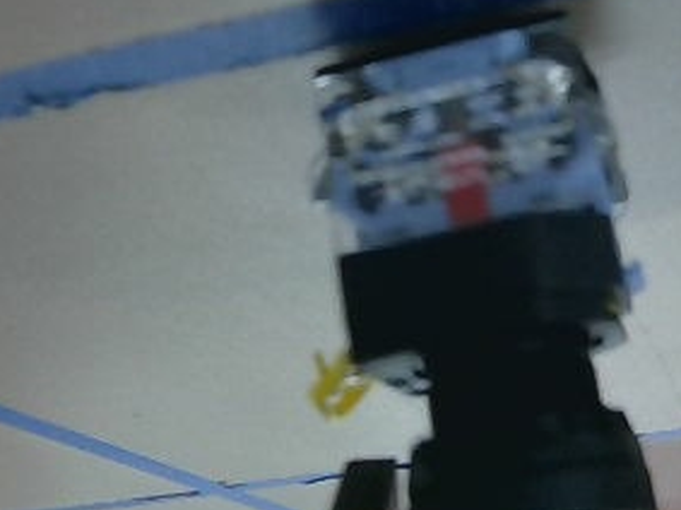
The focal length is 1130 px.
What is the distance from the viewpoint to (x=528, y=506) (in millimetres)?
125

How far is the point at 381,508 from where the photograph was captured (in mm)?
139

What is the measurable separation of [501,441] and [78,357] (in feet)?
0.506

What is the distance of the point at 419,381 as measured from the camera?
0.472ft

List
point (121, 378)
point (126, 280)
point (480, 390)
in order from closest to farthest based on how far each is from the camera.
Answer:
point (480, 390) → point (126, 280) → point (121, 378)

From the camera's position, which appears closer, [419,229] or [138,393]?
[419,229]

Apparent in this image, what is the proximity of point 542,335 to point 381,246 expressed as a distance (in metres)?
0.023

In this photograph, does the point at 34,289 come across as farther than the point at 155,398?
No

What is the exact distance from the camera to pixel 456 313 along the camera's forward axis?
0.448ft

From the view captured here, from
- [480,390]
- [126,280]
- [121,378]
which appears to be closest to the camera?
[480,390]

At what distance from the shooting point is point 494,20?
139 millimetres

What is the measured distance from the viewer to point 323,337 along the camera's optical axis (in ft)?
0.833

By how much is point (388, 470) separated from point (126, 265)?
0.274 ft

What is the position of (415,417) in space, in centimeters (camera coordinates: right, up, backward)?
(2.1, -4.6, -32.0)

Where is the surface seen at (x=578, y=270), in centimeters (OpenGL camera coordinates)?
(2.9, -0.2, -13.5)

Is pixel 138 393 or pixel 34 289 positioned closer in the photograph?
pixel 34 289

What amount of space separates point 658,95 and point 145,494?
29.1 cm

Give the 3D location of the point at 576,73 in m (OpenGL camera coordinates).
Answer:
(0.029, 0.022, -0.136)

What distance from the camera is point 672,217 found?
0.637 ft

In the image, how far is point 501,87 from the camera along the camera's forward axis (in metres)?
0.136

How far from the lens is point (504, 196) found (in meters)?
0.136

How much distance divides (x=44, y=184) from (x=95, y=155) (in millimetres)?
13

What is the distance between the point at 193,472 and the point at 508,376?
0.259 meters
